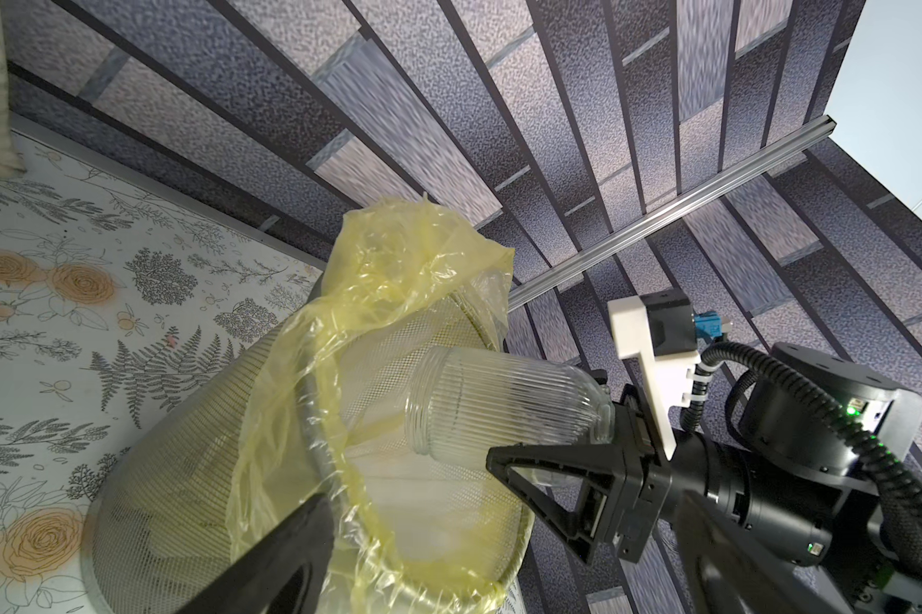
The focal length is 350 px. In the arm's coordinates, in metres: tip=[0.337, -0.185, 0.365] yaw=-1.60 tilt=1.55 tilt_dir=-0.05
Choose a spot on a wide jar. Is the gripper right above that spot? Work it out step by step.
Wide jar: pixel (497, 409)
Where the gripper would land: below the image
Offset right in the image ≈ 0.065 m
Offset up in the image ≈ 0.116 m
Image right, in the arm's axes = (cos(yaw), sin(yaw)) = (cos(-1.60), sin(-1.60)) = (-0.029, -1.000)
Image up, in the arm's axes = (-sin(yaw), cos(yaw)) = (1.000, -0.029)
Move = offset right × image right + offset up × image up = 0.065 × (-0.029, -1.000) + 0.116 × (1.000, -0.029) = (0.114, -0.068) m
Target = tip + move = (0.337, -0.185) + (0.114, -0.068) = (0.451, -0.253) m
Distance to move = √(0.114² + (-0.068)²) = 0.133 m
Lined up (within 0.02 m)? 0.133 ≥ 0.02, so no
